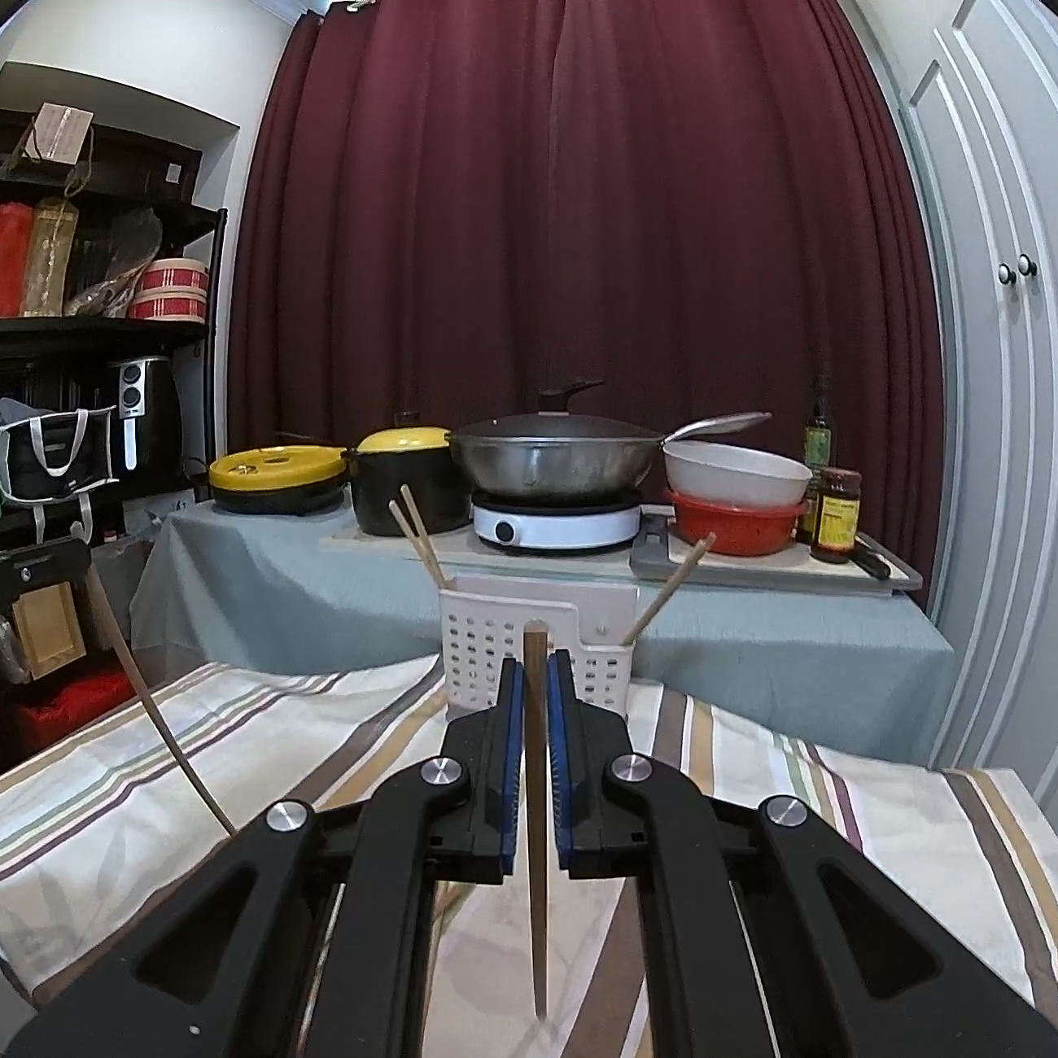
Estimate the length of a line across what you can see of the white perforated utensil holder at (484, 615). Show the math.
True size ≈ 18.3 cm
Opposite edges: (442, 640), (632, 651)
Apparent size = √((632 − 442)² + (651 − 640)²) = 190 px
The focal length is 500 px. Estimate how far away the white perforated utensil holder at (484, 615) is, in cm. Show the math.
Distance from the camera = focal length × true size / apparent size = 500 × 18.3 / 190 = 48.2 cm
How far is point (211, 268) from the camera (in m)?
0.98
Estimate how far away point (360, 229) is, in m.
1.05
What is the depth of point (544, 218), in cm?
94.2
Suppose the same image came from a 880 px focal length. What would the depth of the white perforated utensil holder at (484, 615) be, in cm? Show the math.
Distance from the camera = focal length × true size / apparent size = 880 × 18.3 / 190 = 84.8 cm
